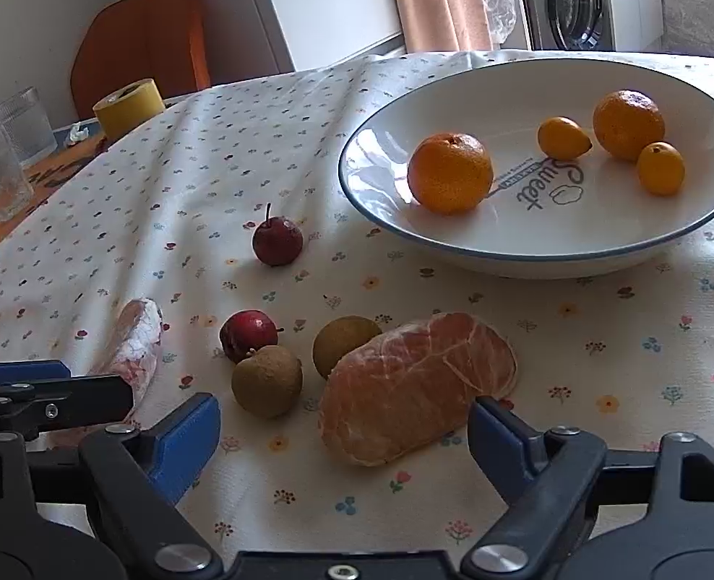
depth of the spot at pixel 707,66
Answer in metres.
about 0.347 m
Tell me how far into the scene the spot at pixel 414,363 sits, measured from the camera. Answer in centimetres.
about 17.6 cm
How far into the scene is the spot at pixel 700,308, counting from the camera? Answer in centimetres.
about 18.2 cm
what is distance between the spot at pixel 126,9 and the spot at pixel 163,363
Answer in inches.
about 48.7 in
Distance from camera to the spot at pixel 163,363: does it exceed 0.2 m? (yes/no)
yes
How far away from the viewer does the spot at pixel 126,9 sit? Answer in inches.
about 44.0 in
